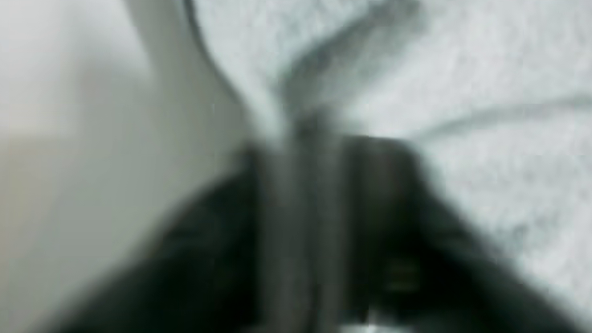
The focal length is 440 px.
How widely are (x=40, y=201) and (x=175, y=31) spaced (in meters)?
0.051

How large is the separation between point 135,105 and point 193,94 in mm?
14

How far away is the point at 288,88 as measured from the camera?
0.385ft

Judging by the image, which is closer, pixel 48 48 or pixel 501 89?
pixel 48 48

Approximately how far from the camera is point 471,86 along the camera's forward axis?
0.138 metres

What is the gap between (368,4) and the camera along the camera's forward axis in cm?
12.8

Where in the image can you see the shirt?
(527, 98)

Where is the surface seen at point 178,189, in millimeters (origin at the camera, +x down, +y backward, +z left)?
(6, -109, 29)

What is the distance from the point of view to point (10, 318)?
0.097m

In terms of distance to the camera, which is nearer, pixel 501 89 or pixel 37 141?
pixel 37 141

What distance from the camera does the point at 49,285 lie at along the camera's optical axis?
0.100 meters

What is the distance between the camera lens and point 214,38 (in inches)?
4.42

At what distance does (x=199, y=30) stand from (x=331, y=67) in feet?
0.117

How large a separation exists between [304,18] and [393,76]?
3.0 centimetres

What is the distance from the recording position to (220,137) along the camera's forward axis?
0.110m

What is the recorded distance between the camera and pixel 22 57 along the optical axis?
104 mm

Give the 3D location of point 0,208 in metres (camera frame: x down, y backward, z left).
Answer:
(0.009, -0.100, 0.065)

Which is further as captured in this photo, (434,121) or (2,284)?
(434,121)
